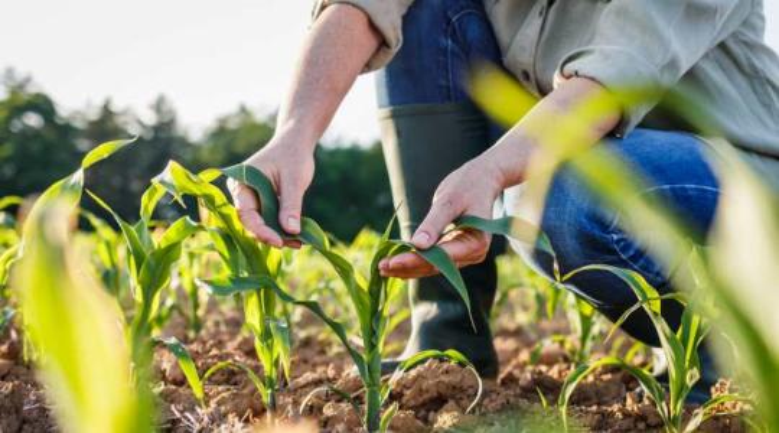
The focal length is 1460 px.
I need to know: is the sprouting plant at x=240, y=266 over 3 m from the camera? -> No
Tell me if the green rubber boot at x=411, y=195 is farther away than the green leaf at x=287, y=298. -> Yes
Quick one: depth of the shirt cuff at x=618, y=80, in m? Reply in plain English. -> Estimated at 1.62 m.
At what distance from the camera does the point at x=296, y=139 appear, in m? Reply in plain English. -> Looks like 1.65 m.
